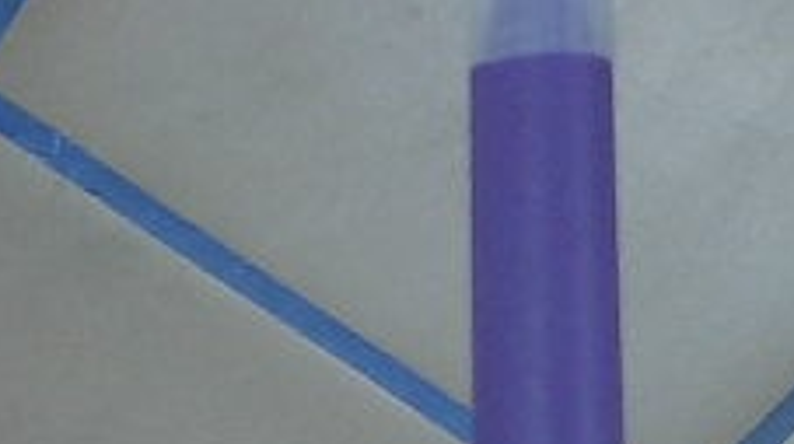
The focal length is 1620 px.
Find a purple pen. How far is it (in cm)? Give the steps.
Pixel: (547, 281)
Opposite edges: (475, 360), (618, 357)
Size in the image = √((618 − 475)² + (360 − 357)²) = 143 px
Real size ≈ 1.5 cm
Distance = focal length × real size ÷ size in the image = 1620 × 1.5 ÷ 143 = 17.0 cm
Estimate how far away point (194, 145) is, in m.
0.424
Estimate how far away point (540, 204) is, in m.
0.167
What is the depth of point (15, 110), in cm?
42.2
